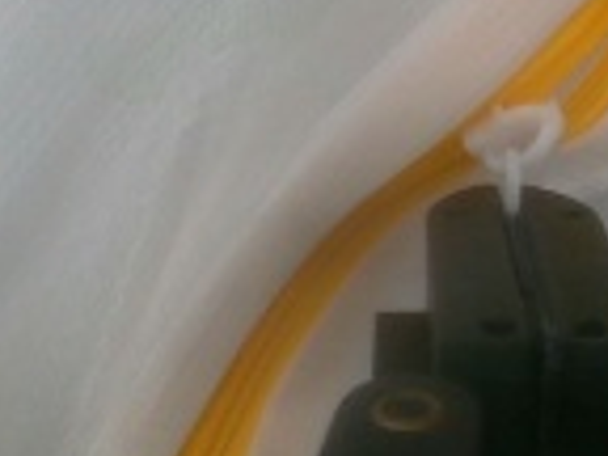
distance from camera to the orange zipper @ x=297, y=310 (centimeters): 12.6
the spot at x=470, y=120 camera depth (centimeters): 12.4
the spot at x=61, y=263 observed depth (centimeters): 14.4
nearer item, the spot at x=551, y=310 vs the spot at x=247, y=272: spot at x=551, y=310
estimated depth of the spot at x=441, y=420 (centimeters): 7.1
